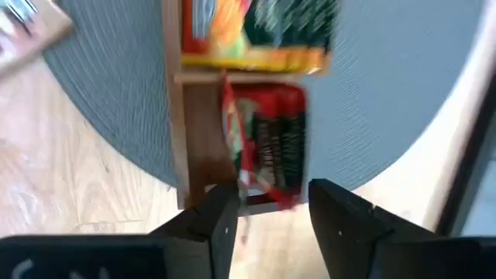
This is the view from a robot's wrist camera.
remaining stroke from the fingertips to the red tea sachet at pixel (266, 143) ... 0.029 metres
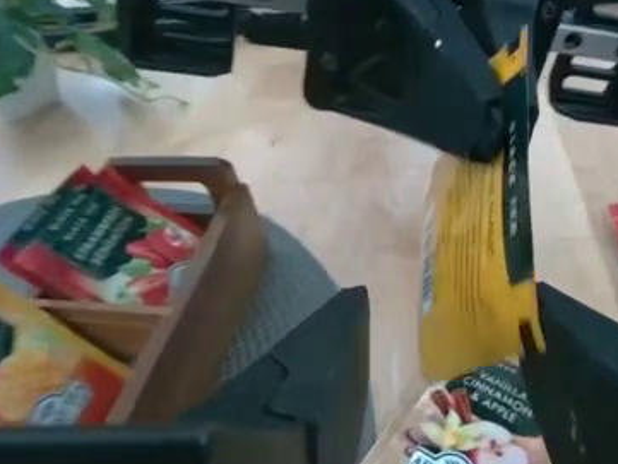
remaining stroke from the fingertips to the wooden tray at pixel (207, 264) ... 0.122 metres
